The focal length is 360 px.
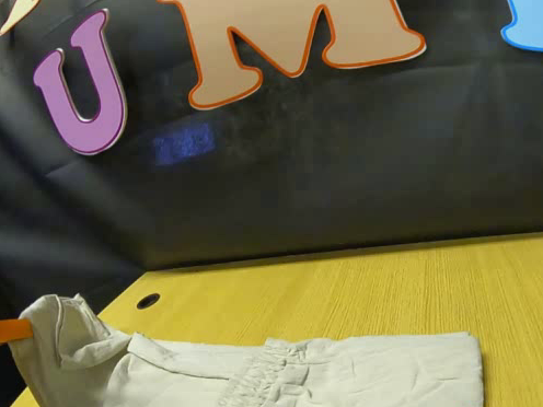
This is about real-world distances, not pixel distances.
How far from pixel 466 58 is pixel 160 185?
56.9 centimetres

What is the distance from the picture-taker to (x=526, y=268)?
0.392 metres

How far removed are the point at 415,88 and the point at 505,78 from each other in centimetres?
13.9

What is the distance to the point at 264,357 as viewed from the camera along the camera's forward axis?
1.102ft

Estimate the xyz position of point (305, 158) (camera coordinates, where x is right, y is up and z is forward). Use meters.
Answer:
(0.053, 0.084, 0.567)

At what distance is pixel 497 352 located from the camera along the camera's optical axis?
0.269m

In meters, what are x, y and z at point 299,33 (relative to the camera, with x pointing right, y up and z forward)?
(0.021, 0.302, 0.486)

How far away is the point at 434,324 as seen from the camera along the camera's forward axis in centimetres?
35.7

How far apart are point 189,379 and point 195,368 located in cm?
1.9

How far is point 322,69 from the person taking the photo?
0.504 metres

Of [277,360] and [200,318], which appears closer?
[277,360]

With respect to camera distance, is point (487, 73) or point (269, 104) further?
point (269, 104)

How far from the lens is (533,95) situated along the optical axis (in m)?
0.397

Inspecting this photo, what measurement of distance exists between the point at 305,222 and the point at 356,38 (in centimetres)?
36.1

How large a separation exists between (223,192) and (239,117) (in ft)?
0.498

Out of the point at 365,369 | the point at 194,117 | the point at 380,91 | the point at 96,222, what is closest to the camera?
the point at 365,369

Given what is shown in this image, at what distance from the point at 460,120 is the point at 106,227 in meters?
0.729

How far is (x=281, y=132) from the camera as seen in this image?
1.839 feet

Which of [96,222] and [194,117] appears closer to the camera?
[194,117]

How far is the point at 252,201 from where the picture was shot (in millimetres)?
626

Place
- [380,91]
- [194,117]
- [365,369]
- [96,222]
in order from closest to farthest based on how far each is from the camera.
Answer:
[365,369], [380,91], [194,117], [96,222]

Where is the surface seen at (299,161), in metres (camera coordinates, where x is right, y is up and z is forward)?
(0.043, 0.079, 0.573)

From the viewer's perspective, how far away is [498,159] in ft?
1.484
